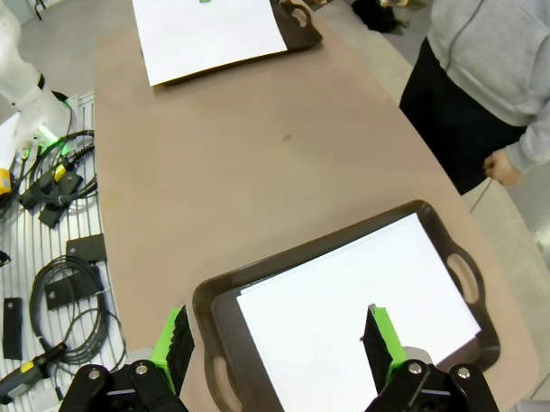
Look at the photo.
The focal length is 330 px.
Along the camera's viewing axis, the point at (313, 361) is 402mm out.
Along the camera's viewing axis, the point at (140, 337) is 427mm out.
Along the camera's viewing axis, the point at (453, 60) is 558mm out.
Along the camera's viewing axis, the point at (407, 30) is 2215mm out.
